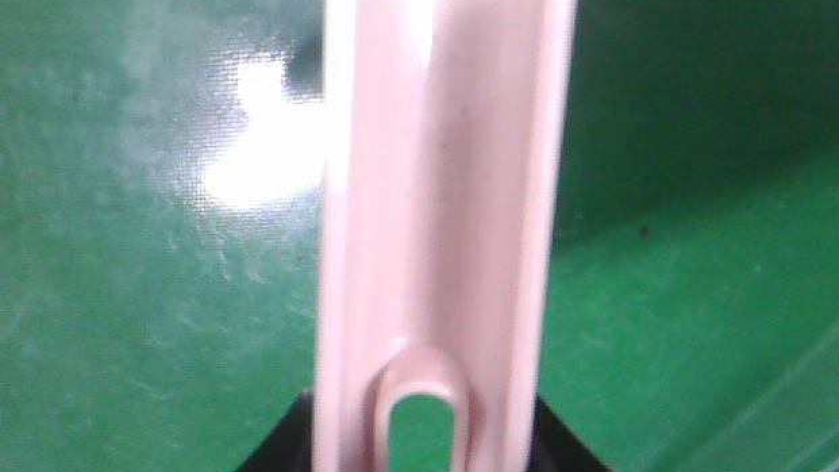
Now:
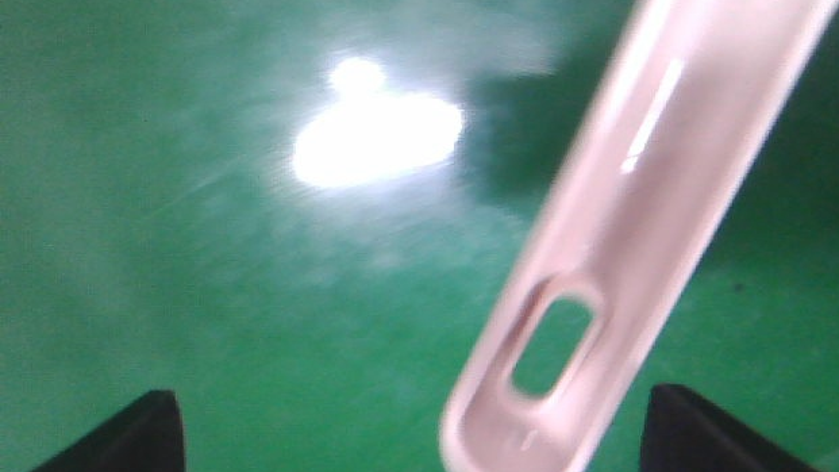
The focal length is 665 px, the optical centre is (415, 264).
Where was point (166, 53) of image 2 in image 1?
out of view
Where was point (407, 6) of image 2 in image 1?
[115, 63]
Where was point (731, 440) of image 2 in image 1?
on the gripper
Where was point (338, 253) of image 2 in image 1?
[191, 362]
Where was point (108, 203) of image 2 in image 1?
out of view
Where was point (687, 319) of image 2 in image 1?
[599, 287]
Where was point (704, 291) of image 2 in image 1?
[604, 250]
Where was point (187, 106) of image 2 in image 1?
out of view
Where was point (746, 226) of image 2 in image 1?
[619, 163]
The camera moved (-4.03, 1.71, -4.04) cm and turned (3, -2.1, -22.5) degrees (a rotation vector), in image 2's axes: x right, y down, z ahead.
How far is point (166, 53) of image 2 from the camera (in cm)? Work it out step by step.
In image 1: out of view, so can't triangulate
Depth ≈ 23.6 cm
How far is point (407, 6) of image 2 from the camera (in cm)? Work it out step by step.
In image 1: (115, 63)
Lens distortion: small
With the camera's turn undone = (115, 63) rotated by (-3, 2.1, 22.5) degrees = (238, 11)
Disparity in x = 238 − 407 = -169 px
Pixels from centre = 238 − 415 = -177 px
Depth = (focal length × move right − pixels from centre × move ahead) / disparity = (665 × (-4.03) − (-177) × (-4.04)) / (-169) = (-2679.95 − 715.08) / (-169) = -3395.03 / (-169) = 20.1 cm
